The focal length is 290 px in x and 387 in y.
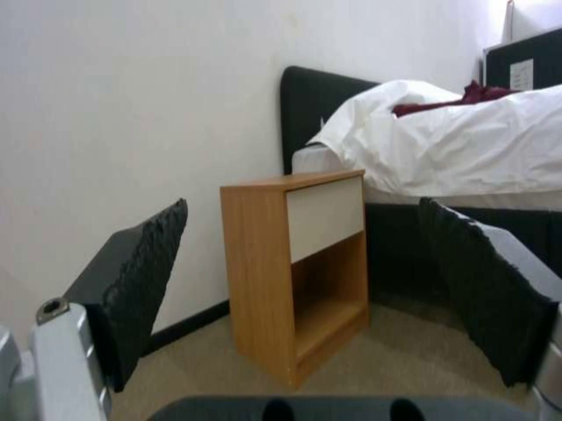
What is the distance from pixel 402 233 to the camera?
3.241ft

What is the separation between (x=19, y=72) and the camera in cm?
78.1

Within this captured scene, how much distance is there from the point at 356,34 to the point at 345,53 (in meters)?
0.15

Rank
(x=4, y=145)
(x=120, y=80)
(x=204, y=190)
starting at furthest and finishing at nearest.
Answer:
1. (x=204, y=190)
2. (x=120, y=80)
3. (x=4, y=145)

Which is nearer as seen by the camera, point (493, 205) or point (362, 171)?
point (493, 205)

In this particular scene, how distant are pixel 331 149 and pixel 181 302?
0.72 m

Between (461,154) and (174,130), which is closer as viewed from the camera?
(461,154)

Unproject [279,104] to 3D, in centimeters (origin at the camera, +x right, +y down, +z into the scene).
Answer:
(-1.1, -39.3, 140.2)

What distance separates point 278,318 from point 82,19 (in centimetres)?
90.3

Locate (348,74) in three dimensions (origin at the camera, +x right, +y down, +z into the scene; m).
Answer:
(0.409, -0.628, 1.748)

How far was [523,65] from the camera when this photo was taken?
9.913ft

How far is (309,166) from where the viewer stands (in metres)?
1.17

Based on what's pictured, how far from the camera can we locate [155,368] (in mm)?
939

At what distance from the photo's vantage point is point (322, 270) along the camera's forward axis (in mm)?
1129

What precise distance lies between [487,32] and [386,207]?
3732 millimetres

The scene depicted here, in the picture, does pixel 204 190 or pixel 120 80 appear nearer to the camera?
pixel 120 80

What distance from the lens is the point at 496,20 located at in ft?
12.42

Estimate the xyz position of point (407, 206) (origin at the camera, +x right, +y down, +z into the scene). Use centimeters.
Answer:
(42.3, -1.2, 95.8)

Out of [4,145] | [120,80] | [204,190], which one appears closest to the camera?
[4,145]

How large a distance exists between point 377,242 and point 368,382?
39.6cm

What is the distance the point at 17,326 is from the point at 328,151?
41.06 inches

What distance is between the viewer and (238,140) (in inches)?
49.66

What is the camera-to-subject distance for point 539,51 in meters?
2.92
